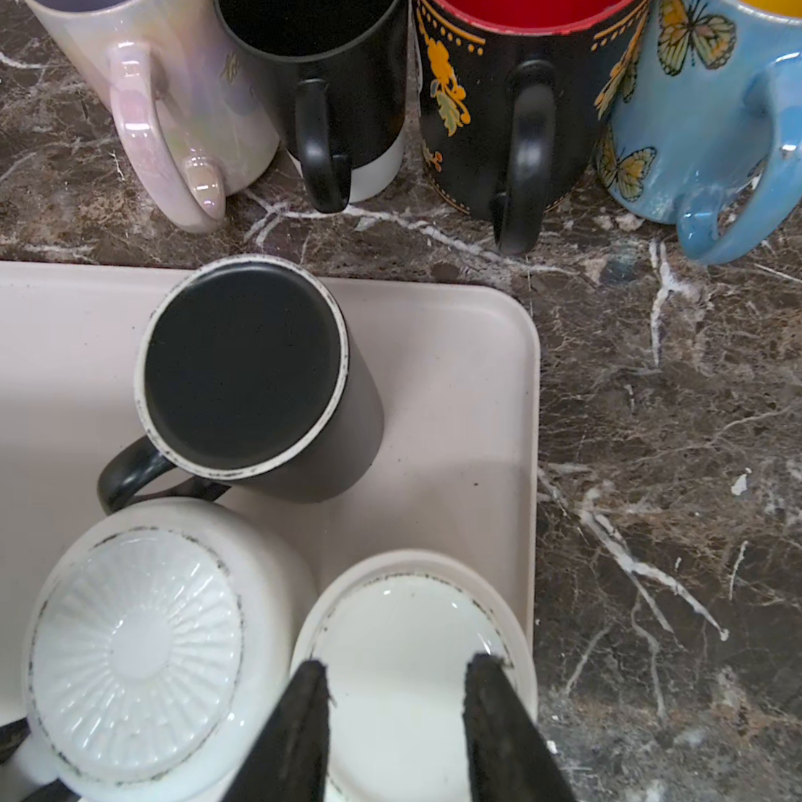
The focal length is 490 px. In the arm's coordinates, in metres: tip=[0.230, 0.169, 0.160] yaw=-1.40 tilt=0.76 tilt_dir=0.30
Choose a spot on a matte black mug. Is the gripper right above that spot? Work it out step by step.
Matte black mug: pixel (242, 368)
Where the gripper would land: (418, 632)
Offset right in the picture ≈ -0.061 m
Offset up in the picture ≈ 0.084 m
Picture right, in the arm's axes = (cos(yaw), sin(yaw)) = (cos(-1.40), sin(-1.40)) = (0.170, -0.985)
Picture up, in the arm's axes = (-sin(yaw), cos(yaw)) = (0.985, 0.170)
Move = offset right × picture right + offset up × picture up = -0.061 × (0.170, -0.985) + 0.084 × (0.985, 0.170) = (0.072, 0.074) m
Target = tip + move = (0.230, 0.169) + (0.072, 0.074) = (0.302, 0.243) m
Length of the move = √(0.072² + 0.074²) = 0.103 m
Lined up (within 0.02 m)? 0.103 ≥ 0.02, so no
